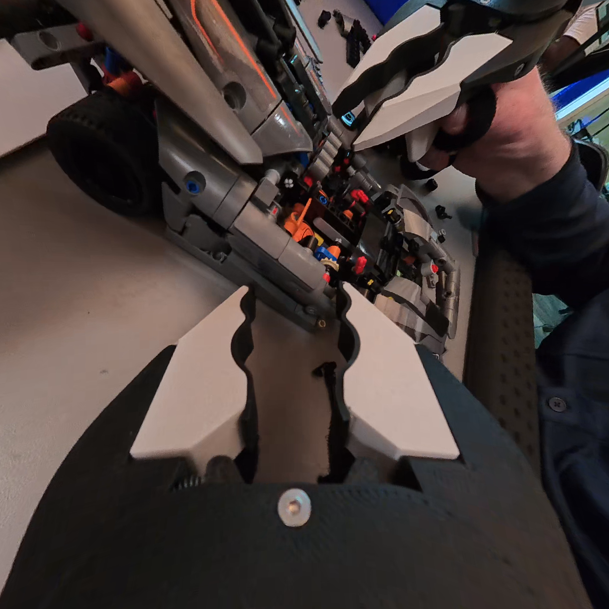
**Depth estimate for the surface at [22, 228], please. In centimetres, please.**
roughly 11.4 cm

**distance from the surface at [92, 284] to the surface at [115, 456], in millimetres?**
roughly 93 mm

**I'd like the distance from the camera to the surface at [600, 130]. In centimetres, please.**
roughly 352.2 cm

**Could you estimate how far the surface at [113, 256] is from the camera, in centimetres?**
roughly 13.0 cm

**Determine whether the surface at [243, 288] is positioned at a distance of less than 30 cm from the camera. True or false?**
true

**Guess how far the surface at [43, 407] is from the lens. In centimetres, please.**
roughly 10.1 cm

